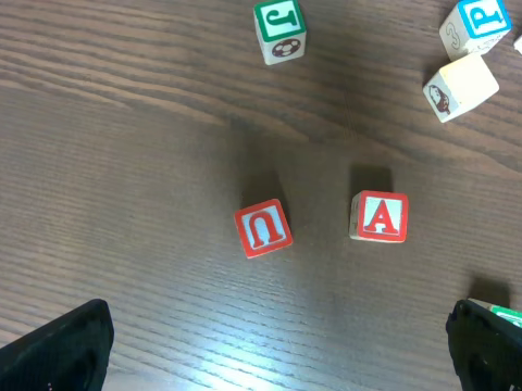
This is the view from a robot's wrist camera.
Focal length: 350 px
[request] To reach the block at x=280, y=25 in this image, which way should the cube at x=461, y=86 go vertically?
[reply] up
[request] Would you say the claw sits to the left of the cube at x=461, y=86?
[reply] yes
[request] Which horizontal direction does the block at x=280, y=25 take toward the cube at x=461, y=86 in this image, right or left?
[reply] right
